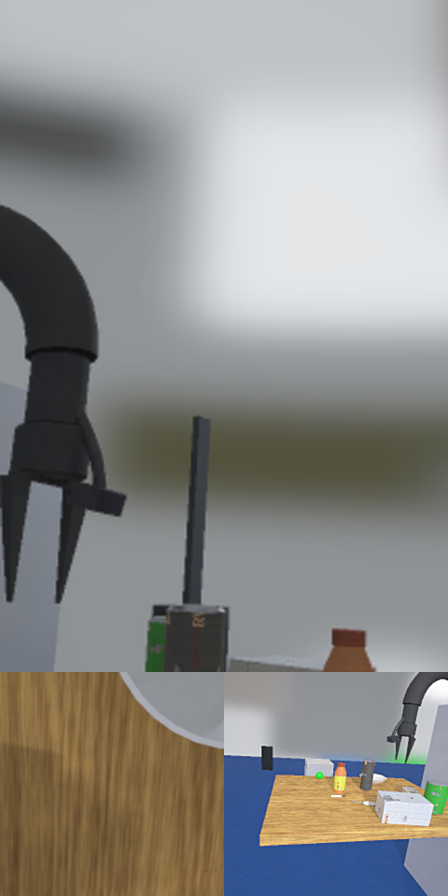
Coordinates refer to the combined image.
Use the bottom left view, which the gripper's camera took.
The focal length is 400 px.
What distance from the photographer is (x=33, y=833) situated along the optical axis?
22.6cm

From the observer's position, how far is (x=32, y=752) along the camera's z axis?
21.4 centimetres

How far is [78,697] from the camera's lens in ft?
0.69

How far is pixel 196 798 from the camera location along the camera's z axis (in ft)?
0.77

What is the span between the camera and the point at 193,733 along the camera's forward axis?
18.9 cm
